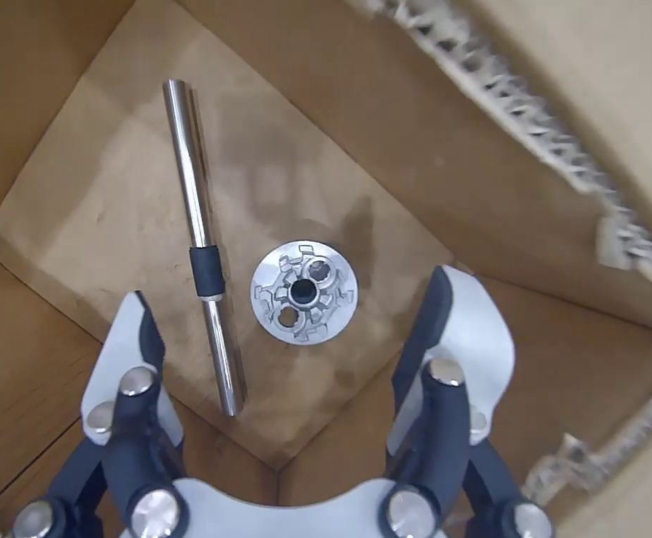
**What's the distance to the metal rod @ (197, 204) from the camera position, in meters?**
0.22 m.

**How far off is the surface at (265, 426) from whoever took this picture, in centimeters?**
27 cm.

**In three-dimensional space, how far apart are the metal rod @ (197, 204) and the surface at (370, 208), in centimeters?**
12 cm.

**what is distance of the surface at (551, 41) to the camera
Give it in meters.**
0.08 m.

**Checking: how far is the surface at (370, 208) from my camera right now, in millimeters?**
237 mm.

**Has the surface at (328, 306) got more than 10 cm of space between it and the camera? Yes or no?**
Yes.

